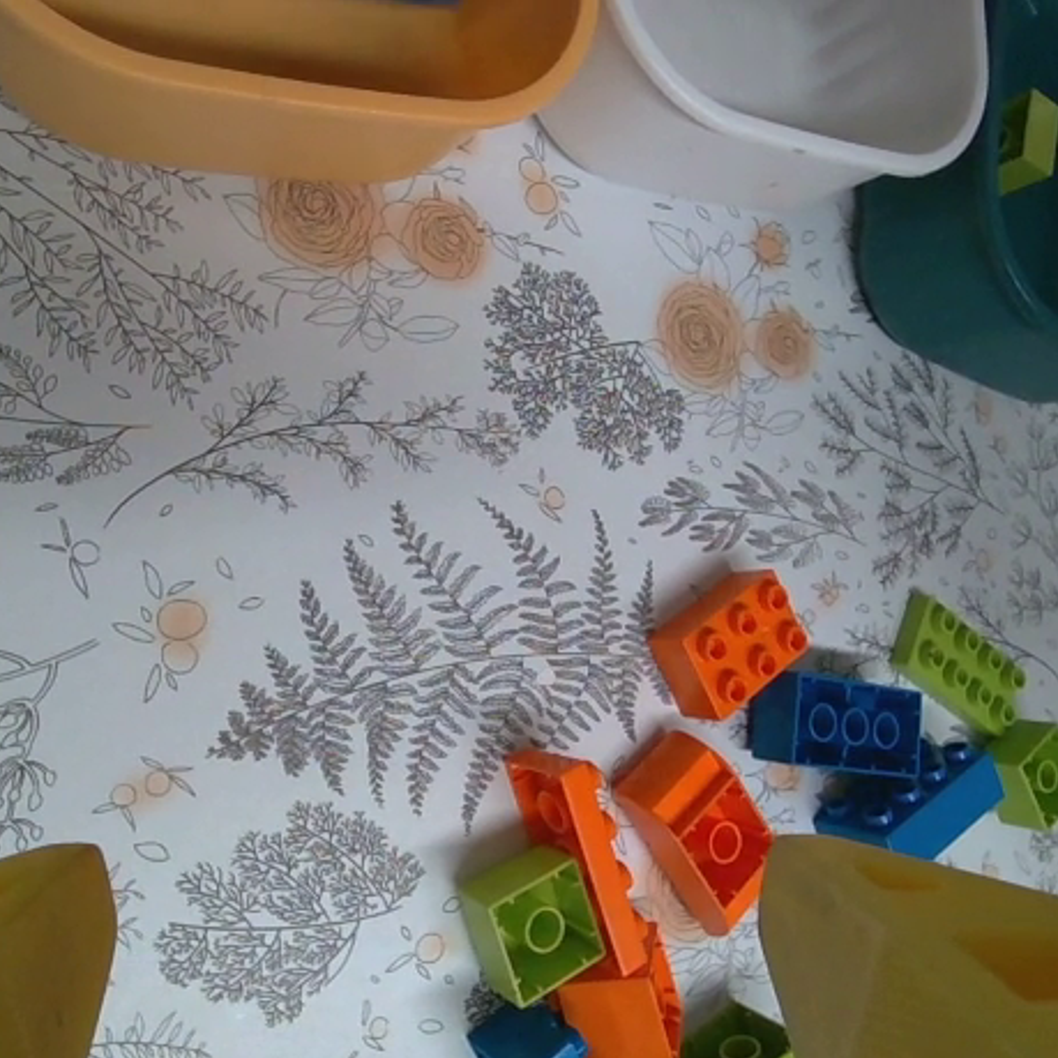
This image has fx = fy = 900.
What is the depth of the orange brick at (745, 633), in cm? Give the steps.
Physical size ~ 5.0 cm
Edge pixels: (672, 687), (789, 602)
Size in the image = sqrt((789 - 672)**2 + (687 - 602)**2) = 145 px
Depth = focal length * physical size / size in the image = 900 * 5.0 / 145 = 31.0 cm
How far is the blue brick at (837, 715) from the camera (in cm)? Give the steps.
Physical size ~ 3.3 cm
Edge pixels: (830, 769), (843, 678)
Size in the image = sqrt((843 - 830)**2 + (769 - 678)**2) = 92 px
Depth = focal length * physical size / size in the image = 900 * 3.3 / 92 = 32.3 cm
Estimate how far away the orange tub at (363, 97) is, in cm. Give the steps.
Physical size ~ 13.8 cm
Edge pixels: (5, 88), (561, 88)
Size in the image = 561 - 5 = 556 px
Depth = focal length * physical size / size in the image = 900 * 13.8 / 556 = 22.3 cm
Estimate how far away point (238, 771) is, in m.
0.246
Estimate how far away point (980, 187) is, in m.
0.303
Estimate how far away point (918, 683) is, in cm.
35.8
